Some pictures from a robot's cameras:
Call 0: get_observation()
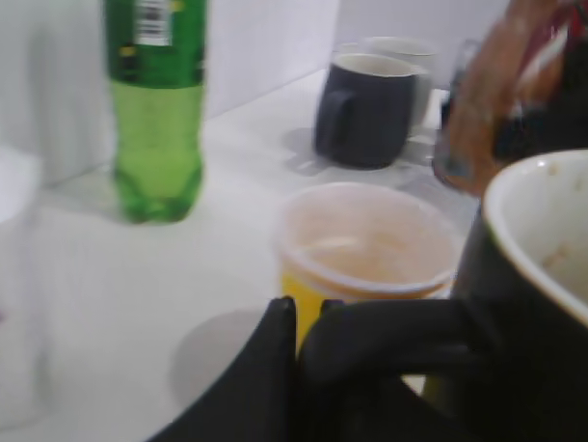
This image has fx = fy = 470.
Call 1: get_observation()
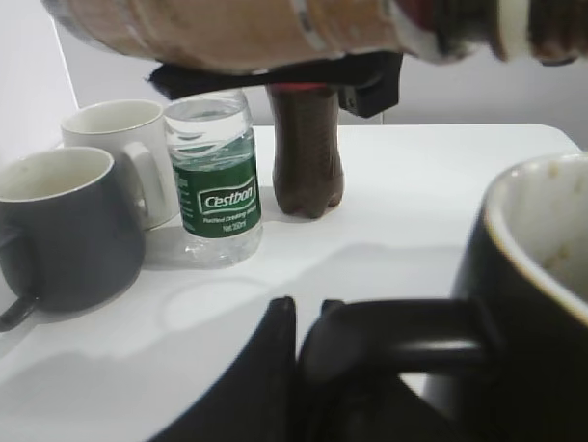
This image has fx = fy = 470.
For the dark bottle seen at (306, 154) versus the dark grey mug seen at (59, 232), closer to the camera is the dark grey mug.
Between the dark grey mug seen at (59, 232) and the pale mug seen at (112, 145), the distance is 93 millimeters.
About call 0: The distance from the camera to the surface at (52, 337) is 229 millimeters.
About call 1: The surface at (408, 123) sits 595 millimeters from the camera.
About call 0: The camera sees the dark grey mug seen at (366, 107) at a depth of 395 millimeters.
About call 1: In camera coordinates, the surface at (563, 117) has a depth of 567 millimeters.
